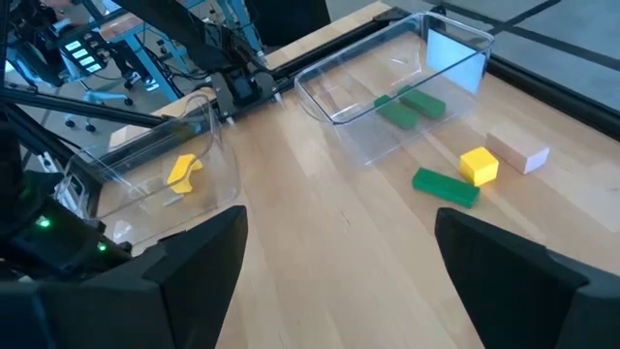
After going 57 centimetres forward, am I still short of the green block seen at column 450, row 189?
(a) No (b) Yes

(a) No

can u tell if the yellow cube seen at column 479, row 166 is left or right of gripper
(a) left (b) right

(b) right

How far forward along the gripper's axis does the yellow cube seen at column 479, row 166 sit relative to the gripper's fingertips?
(a) 14.3 centimetres (b) 24.1 centimetres

(b) 24.1 centimetres

Is the green block seen at column 450, row 189 sitting left or right of the fingertips?
(a) left (b) right

(b) right

